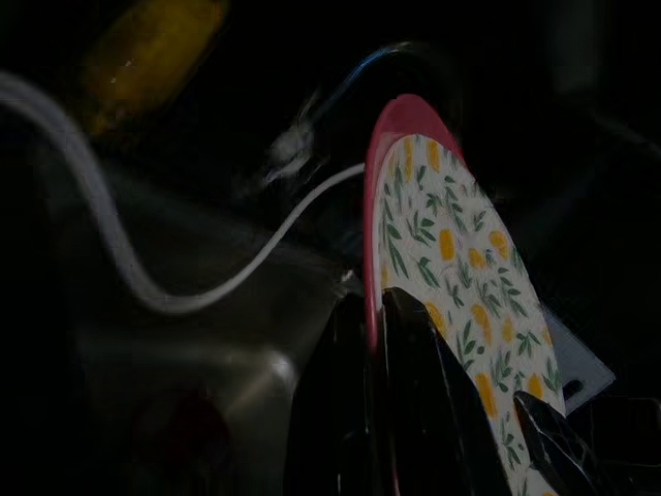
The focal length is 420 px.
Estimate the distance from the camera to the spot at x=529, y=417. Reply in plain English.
About 0.202 m from the camera.

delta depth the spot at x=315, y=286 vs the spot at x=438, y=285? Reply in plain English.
Roughly 0.489 m farther from the camera.

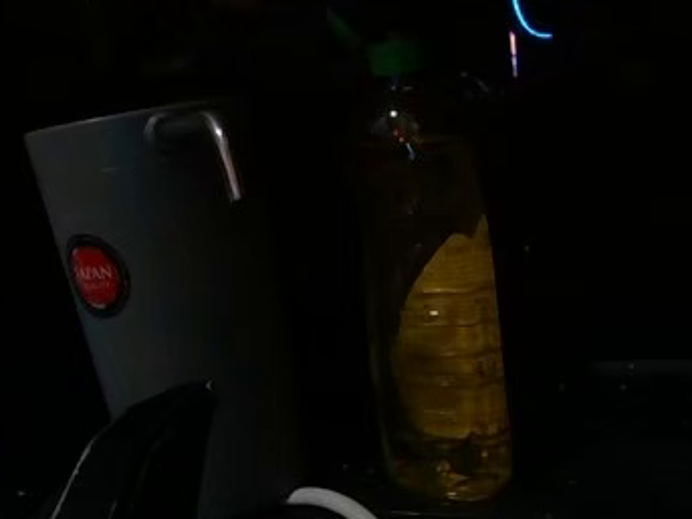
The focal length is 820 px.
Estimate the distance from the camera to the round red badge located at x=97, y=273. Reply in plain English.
About 0.442 m from the camera.

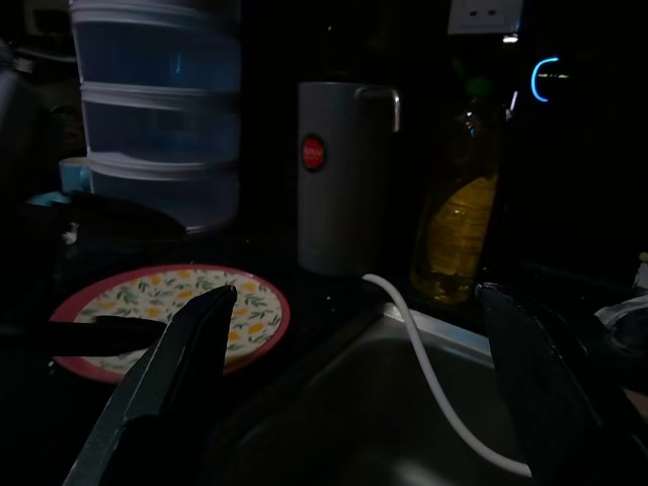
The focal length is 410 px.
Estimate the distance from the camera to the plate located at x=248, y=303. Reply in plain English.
About 0.429 m from the camera.

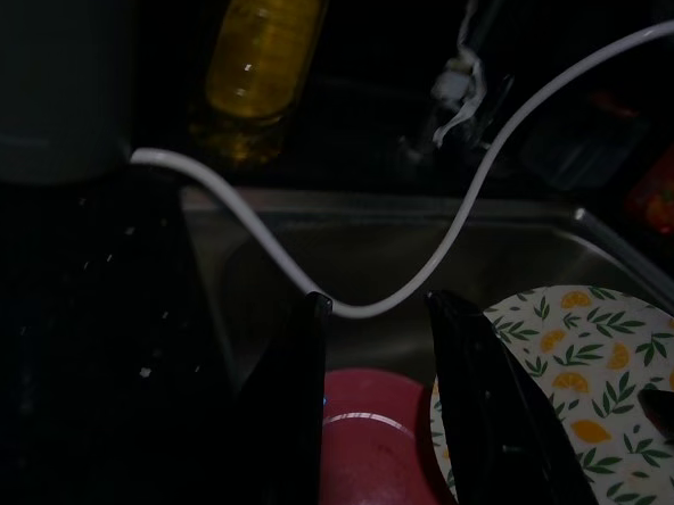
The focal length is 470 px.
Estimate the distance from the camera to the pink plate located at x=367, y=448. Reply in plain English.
About 0.383 m from the camera.

